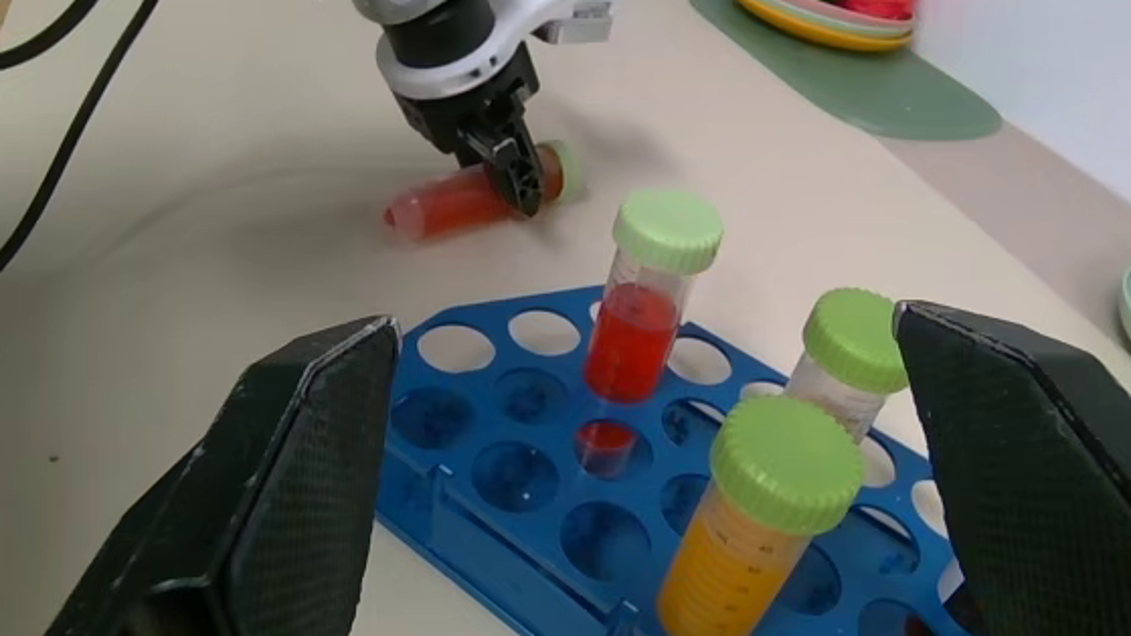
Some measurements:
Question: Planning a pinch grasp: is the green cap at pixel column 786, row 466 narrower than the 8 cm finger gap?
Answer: Yep.

